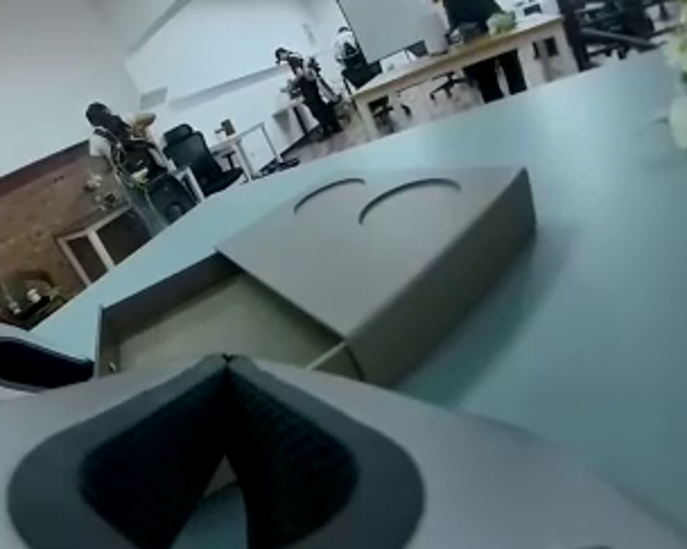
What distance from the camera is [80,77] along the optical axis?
217.1 cm

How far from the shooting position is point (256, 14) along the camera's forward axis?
14.353 ft

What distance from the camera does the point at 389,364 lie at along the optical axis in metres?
0.20

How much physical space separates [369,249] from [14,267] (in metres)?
3.05

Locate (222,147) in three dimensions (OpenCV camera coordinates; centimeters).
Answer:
(-129.1, -138.8, 343.1)

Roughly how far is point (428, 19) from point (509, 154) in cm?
214.8

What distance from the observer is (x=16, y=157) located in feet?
5.84

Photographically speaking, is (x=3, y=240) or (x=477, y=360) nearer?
(x=477, y=360)

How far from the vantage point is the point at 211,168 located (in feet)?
10.59

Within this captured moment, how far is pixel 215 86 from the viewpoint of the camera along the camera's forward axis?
3.74 metres

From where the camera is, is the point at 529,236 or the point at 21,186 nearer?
the point at 529,236

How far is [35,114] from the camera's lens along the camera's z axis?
1857 mm

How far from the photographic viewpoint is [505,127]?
455 mm

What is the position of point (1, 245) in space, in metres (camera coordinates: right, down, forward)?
(-2.602, -0.083, 1.800)

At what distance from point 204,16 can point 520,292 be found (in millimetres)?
5106

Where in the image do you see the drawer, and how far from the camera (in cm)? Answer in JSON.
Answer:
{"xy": [175, 315], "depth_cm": 32.2}

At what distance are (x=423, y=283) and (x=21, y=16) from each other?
12.651ft

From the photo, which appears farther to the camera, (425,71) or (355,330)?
(425,71)
